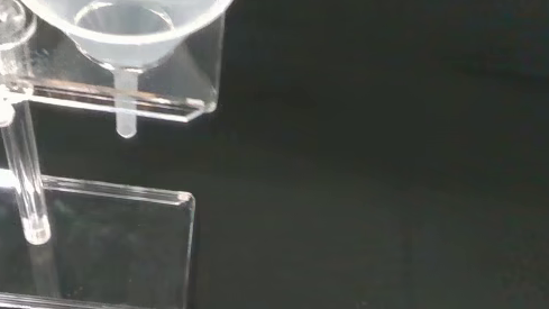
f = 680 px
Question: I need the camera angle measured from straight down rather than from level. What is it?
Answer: 40°

